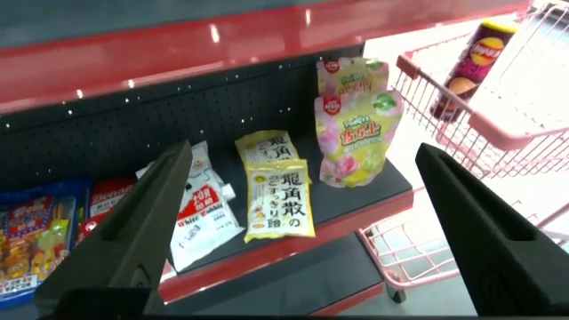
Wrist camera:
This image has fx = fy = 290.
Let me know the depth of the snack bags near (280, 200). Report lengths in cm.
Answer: 57.9 cm.
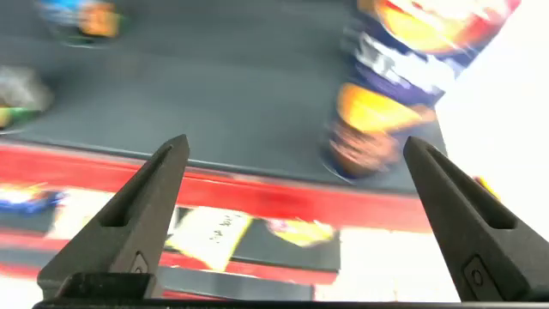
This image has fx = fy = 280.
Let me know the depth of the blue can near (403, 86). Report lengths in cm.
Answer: 15.3 cm.
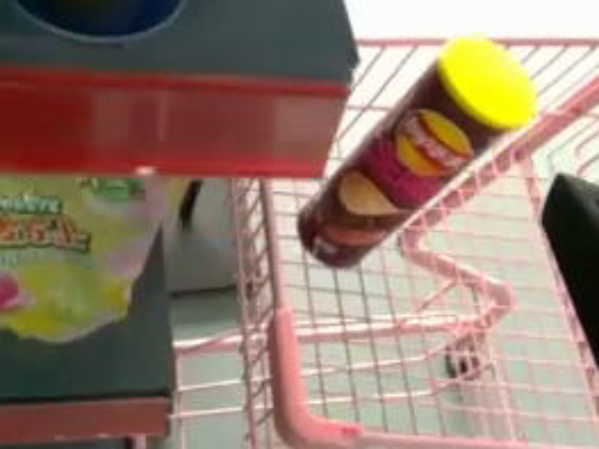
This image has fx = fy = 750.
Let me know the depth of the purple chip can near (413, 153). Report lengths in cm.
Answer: 50.2 cm.
